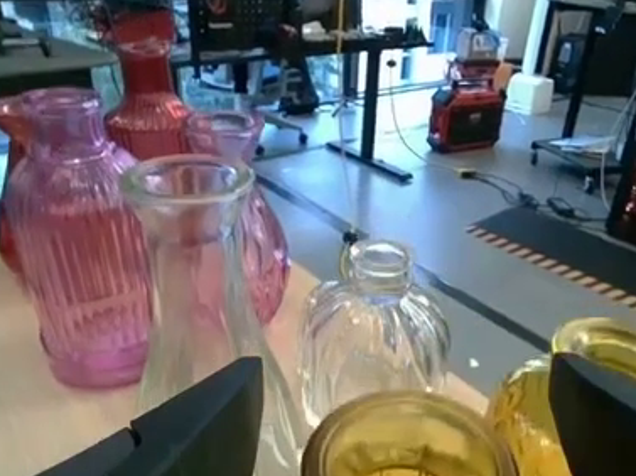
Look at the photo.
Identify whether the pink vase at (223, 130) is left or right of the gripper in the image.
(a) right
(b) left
(b)
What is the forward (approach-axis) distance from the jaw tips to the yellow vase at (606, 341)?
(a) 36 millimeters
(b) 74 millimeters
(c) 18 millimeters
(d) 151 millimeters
(a)
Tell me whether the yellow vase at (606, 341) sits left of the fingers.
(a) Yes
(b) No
(b)
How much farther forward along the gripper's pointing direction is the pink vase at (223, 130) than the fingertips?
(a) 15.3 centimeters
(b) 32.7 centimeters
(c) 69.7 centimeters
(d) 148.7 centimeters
(a)
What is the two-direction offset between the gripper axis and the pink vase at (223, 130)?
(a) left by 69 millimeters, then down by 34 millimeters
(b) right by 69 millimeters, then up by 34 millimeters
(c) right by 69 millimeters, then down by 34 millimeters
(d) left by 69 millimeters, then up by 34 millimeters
(d)
